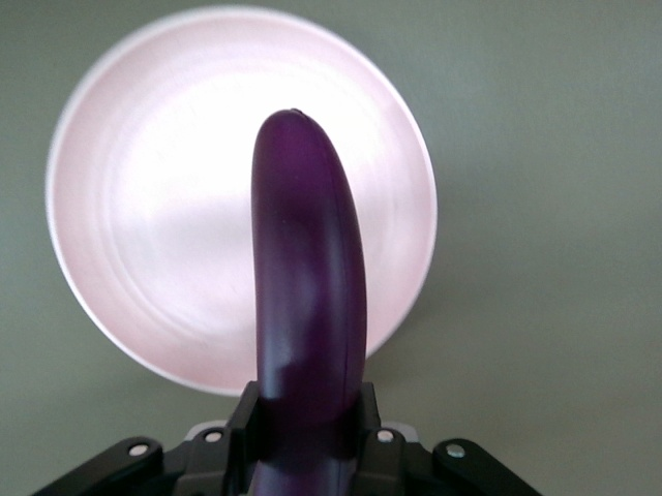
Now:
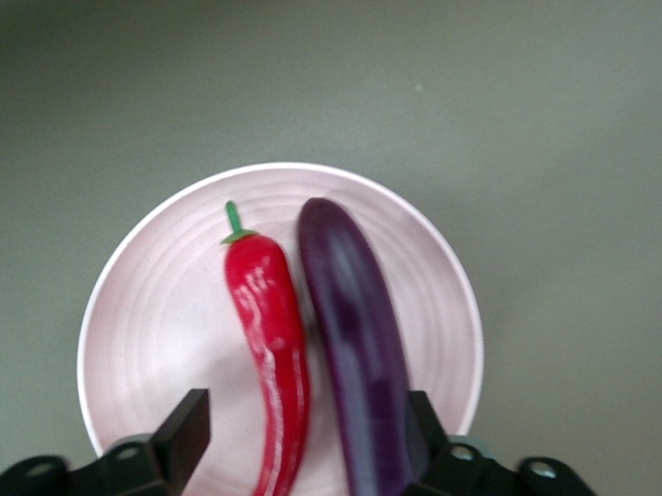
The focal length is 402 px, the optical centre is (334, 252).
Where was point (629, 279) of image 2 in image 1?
[602, 250]
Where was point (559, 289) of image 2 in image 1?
[528, 237]
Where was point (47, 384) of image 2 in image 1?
[26, 173]
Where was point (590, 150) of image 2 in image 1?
[613, 106]
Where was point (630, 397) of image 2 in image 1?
[560, 360]
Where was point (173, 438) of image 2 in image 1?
on the gripper
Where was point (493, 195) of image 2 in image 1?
[496, 123]
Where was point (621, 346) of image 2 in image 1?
[569, 311]
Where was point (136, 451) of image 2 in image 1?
on the gripper
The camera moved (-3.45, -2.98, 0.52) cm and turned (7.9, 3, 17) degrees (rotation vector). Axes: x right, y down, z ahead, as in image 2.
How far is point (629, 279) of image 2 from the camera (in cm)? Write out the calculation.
In image 1: (602, 250)
Lens distortion: small
With the camera's turn undone = (602, 250) rotated by (-7.9, -3, -17) degrees = (568, 231)
Parallax in x = 568 - 629 = -61 px
Pixels from centre = 568 - 334 = 234 px
Depth = (focal length * move right - pixels from centre * move ahead) / parallax = (402 * (-3.45) - 234 * 0.52) / (-61) = (-1386.9 - 121.68) / (-61) = -1508.58 / (-61) = 24.7 cm
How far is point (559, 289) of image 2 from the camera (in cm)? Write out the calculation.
In image 1: (528, 237)
Lens distortion: small
With the camera's turn undone = (528, 237) rotated by (-7.9, -3, -17) degrees = (498, 240)
Parallax in x = 498 - 559 = -61 px
Pixels from centre = 498 - 334 = 164 px
Depth = (focal length * move right - pixels from centre * move ahead) / parallax = (402 * (-3.45) - 164 * 0.52) / (-61) = (-1386.9 - 85.28) / (-61) = -1472.18 / (-61) = 24.1 cm
